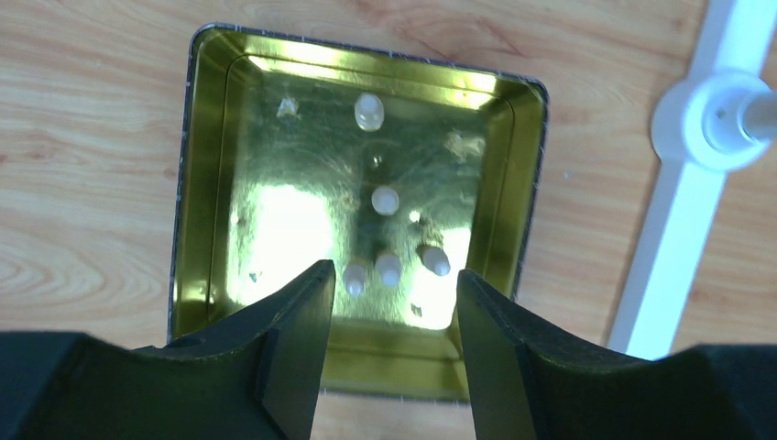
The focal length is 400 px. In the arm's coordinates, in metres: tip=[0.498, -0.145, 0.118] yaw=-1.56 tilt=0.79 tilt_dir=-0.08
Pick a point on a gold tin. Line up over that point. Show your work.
Gold tin: at (197, 182)
Going straight down, the gripper lands at: (382, 240)
Offset right in the image: about -0.095 m
Offset up in the image: about 0.034 m
Image right, in the arm's axes = (cos(yaw), sin(yaw)) = (cos(-1.56), sin(-1.56)) = (0.011, -1.000)
Image up, in the arm's axes = (-sin(yaw), cos(yaw)) = (1.000, 0.011)
Move = offset right * image right + offset up * image up = -0.095 * (0.011, -1.000) + 0.034 * (1.000, 0.011) = (0.033, 0.095) m
Goal = tip + move = (0.498, -0.145) + (0.033, 0.095) = (0.531, -0.050) m
Length of the move = sqrt(0.033^2 + 0.095^2) = 0.101 m
Already lined up (within 0.02 m)? 0.101 >= 0.02, so no
